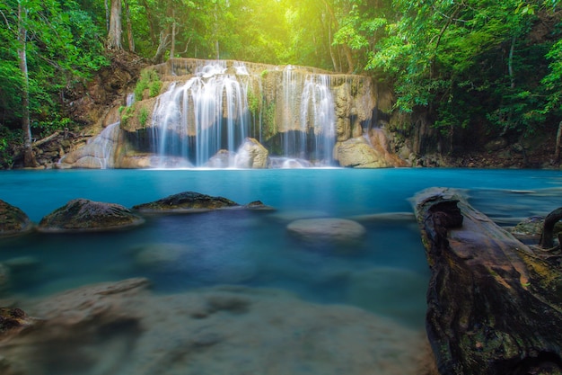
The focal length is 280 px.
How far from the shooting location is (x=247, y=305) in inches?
60.1

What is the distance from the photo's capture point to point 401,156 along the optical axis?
17.0 metres

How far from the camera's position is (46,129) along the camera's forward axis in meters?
14.2

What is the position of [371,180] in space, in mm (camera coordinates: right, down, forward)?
(2876, -229, 8883)

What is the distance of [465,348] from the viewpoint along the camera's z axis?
0.91 meters

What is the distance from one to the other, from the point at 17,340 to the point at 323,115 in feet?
52.4

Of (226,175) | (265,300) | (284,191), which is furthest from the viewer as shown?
(226,175)

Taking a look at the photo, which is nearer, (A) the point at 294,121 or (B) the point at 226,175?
(B) the point at 226,175

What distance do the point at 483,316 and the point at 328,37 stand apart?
81.5 ft

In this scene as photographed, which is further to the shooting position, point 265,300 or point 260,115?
point 260,115

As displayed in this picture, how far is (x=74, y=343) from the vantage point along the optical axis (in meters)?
1.19

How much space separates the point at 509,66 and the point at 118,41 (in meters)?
21.7

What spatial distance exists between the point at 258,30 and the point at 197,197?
29029 millimetres

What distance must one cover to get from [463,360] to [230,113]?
14818 millimetres

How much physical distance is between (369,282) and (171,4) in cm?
2320

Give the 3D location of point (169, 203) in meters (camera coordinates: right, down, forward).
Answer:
(-1.63, 0.24, 4.07)

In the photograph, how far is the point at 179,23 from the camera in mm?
19969

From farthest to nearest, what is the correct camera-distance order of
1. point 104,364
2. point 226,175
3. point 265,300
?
point 226,175, point 265,300, point 104,364

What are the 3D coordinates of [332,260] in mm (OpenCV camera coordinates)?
(404, 569, 2180)

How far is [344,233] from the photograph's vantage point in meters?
2.87

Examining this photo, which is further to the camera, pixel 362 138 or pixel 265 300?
pixel 362 138

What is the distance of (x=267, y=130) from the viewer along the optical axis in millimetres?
15633

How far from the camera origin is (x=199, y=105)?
14312 mm
